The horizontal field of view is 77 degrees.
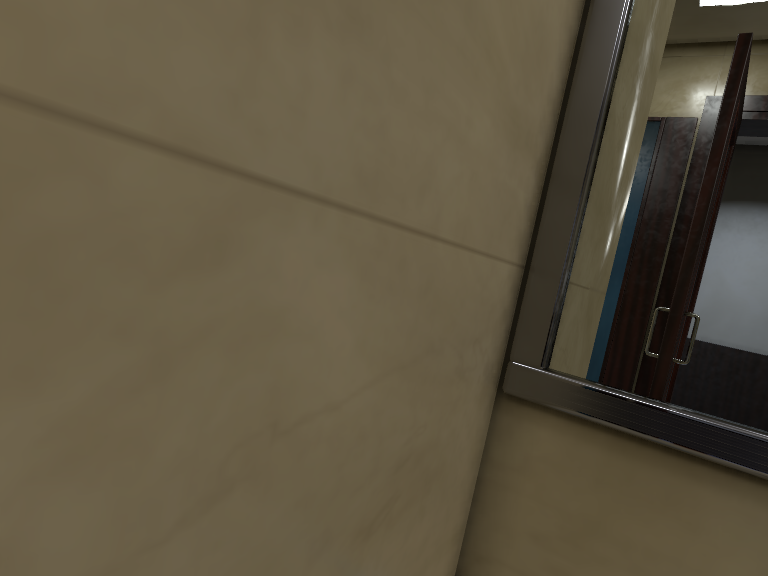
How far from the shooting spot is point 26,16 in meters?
0.101

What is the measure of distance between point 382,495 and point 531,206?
0.267m

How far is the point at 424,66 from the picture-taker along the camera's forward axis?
0.761ft

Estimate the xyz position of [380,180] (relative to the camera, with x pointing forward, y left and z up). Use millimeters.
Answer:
(221, 2, 49)

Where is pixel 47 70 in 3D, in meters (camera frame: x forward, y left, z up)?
(0.106, 0.074, 0.048)

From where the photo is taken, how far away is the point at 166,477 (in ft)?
0.511

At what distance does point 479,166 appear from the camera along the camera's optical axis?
31.0cm

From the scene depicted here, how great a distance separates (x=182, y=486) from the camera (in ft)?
0.531

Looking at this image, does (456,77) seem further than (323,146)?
Yes

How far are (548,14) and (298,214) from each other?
29.1 cm

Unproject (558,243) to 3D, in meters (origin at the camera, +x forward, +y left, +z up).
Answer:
(0.418, -0.150, 0.038)

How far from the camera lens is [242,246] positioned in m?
0.162

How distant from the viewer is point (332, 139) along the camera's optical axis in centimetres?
18.8

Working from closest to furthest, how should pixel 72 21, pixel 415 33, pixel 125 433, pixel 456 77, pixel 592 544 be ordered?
pixel 72 21
pixel 125 433
pixel 415 33
pixel 456 77
pixel 592 544

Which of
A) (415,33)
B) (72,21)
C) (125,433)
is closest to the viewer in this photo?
(72,21)

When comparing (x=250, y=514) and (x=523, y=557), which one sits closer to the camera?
(x=250, y=514)

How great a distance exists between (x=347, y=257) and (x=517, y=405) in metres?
0.291

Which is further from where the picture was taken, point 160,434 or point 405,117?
point 405,117

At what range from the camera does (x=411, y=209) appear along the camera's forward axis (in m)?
0.250

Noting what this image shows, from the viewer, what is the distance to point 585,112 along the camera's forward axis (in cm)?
41.2

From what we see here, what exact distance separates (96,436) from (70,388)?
1.7 centimetres

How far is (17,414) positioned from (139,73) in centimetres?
8.8

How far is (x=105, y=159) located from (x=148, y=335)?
0.050m
